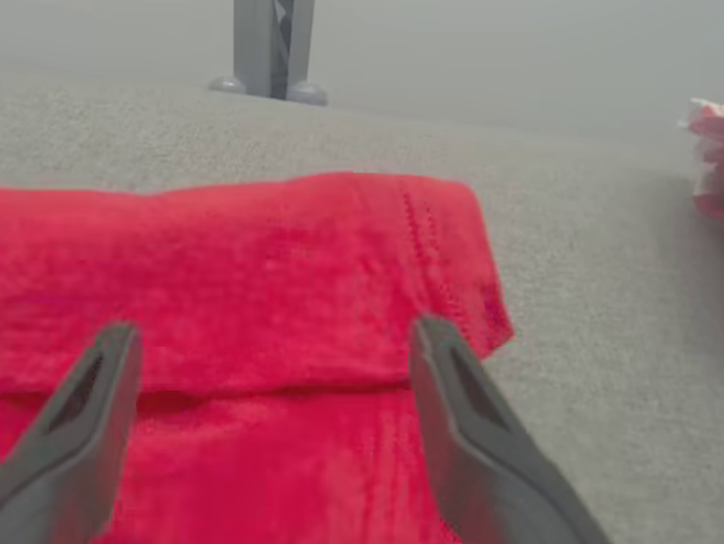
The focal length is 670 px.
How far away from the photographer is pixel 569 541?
0.223 ft

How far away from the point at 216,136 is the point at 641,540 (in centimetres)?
22.2

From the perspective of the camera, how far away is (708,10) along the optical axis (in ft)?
1.90

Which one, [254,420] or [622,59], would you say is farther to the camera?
[622,59]

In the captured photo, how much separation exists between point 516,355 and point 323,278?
2.95 inches

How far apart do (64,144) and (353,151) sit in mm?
125

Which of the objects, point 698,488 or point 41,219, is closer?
point 41,219

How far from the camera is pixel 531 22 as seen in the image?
0.59m

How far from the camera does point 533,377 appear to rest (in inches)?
7.97

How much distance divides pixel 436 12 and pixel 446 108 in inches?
3.50

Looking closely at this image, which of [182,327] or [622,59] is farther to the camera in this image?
[622,59]

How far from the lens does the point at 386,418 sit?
0.521 ft

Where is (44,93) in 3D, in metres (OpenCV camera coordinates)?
(-0.157, -0.089, 0.312)

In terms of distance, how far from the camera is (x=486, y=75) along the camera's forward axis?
2.050ft

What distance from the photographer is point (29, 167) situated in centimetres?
24.8

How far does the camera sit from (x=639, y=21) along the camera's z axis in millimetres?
587

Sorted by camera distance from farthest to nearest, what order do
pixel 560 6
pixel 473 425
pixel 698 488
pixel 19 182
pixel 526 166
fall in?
pixel 560 6
pixel 526 166
pixel 19 182
pixel 698 488
pixel 473 425

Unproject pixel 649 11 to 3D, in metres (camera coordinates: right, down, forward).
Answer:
(0.230, -0.212, 0.581)

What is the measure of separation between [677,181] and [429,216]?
0.624 feet

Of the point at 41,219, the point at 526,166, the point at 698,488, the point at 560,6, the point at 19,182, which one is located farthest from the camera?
the point at 560,6

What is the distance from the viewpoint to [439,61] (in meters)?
0.62

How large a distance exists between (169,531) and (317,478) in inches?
1.31

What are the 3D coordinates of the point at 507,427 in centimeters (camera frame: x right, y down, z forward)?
(1.7, 1.9, 8.3)
